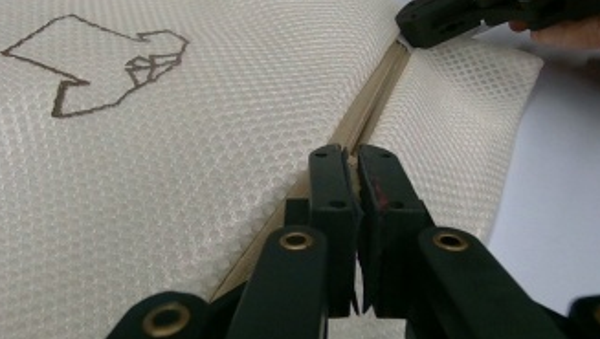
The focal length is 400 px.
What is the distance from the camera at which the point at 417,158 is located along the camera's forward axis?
0.173 meters

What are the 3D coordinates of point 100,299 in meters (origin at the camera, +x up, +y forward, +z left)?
(-0.034, 0.107, 0.053)

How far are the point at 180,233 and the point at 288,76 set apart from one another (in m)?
0.092

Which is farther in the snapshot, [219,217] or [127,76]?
[127,76]

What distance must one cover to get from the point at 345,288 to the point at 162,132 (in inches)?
4.25

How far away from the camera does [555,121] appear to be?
0.225 meters

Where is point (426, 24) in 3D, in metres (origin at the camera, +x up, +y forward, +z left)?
(0.080, 0.214, -0.069)

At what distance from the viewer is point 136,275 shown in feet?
0.366

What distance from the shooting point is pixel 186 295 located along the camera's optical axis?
64 mm

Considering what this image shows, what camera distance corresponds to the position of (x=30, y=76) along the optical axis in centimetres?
16.9

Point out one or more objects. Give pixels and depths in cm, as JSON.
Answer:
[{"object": "tan zipper", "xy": [371, 99], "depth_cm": 18.5}]

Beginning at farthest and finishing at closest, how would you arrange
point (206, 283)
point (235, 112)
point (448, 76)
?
point (448, 76)
point (235, 112)
point (206, 283)

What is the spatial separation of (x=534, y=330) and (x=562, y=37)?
0.196 metres

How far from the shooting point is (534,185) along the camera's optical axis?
20.0 centimetres

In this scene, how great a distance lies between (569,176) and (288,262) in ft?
0.657

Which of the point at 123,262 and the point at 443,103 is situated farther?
the point at 443,103

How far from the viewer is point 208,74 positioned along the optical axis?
0.179 metres

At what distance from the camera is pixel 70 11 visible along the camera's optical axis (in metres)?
0.197
